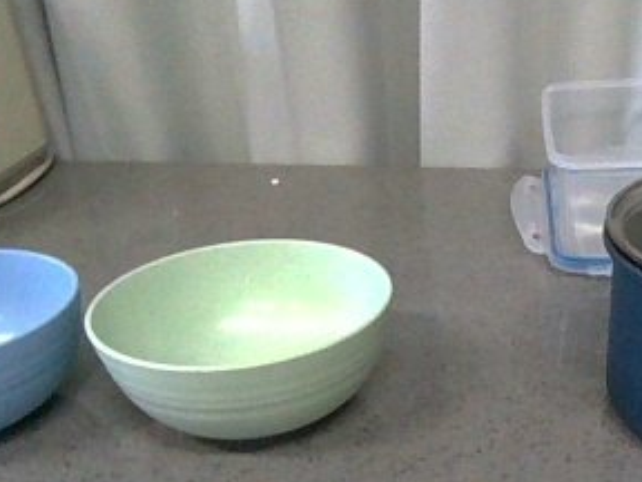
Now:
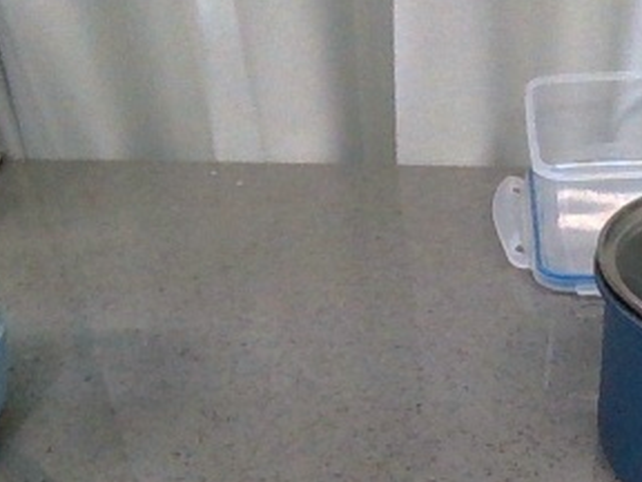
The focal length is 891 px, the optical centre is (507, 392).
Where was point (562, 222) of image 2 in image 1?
[576, 211]
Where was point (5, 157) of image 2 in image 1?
[57, 158]
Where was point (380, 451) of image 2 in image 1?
[409, 402]
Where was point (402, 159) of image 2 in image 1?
[426, 162]
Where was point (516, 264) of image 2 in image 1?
[532, 249]
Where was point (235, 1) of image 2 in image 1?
[273, 14]
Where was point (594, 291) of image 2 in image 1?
[604, 268]
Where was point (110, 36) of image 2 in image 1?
[157, 47]
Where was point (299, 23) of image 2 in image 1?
[332, 34]
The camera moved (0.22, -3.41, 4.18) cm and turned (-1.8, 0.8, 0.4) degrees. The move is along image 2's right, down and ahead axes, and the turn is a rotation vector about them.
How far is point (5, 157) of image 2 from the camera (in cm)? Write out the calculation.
In image 1: (57, 158)
Lens distortion: small
Corrected for the turn = (57, 158) rotated by (1.8, -0.8, -0.4) degrees = (35, 129)
Disparity in x = 35 - 5 = 30 px
Pixels from centre = 35 - 507 = -472 px
Depth = (focal length * move right - pixels from centre * move ahead) / disparity = (891 * 0.22 - (-472) * 4.18) / 30 = (196.02 - (-1972.96)) / 30 = 2168.98 / 30 = 72.3 cm
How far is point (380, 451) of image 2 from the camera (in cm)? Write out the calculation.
In image 1: (409, 402)
Lens distortion: small
Corrected for the turn = (409, 402) rotated by (1.8, -0.8, -0.4) degrees = (396, 375)
Disparity in y = 375 - 451 = -76 px
Pixels from centre = 375 - 392 = -17 px
Depth = (focal length * move down - pixels from centre * move ahead) / disparity = (891 * (-3.41) - (-17) * 4.18) / (-76) = (-3038.31 - (-71.06)) / (-76) = -2967.25 / (-76) = 39.0 cm
